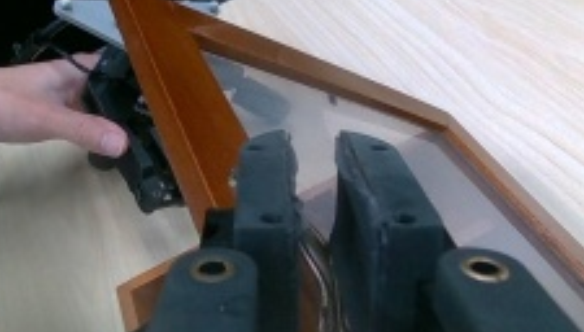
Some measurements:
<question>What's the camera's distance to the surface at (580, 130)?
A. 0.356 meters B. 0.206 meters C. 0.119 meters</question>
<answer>A</answer>
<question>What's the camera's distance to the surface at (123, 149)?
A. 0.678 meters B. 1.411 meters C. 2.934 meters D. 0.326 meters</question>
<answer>D</answer>
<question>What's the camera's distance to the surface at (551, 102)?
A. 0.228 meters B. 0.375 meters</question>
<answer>B</answer>
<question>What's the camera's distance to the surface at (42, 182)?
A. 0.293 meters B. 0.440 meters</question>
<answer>B</answer>
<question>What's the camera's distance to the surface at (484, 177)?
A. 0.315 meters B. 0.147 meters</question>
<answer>A</answer>
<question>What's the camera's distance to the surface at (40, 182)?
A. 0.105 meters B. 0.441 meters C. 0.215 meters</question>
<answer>B</answer>
